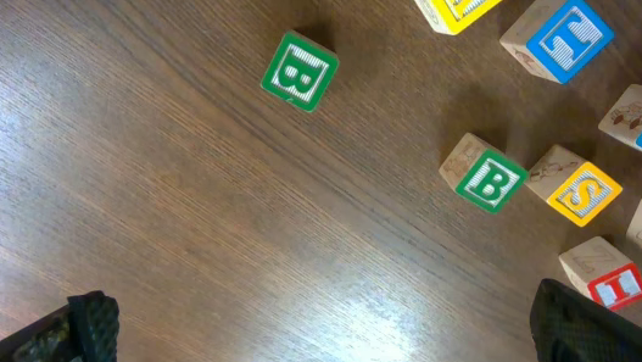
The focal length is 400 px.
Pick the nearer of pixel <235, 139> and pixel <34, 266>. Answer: pixel <235, 139>
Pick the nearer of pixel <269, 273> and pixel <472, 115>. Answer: pixel <472, 115>
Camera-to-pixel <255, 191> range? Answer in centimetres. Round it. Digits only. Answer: 25
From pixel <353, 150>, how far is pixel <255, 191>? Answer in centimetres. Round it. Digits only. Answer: 7
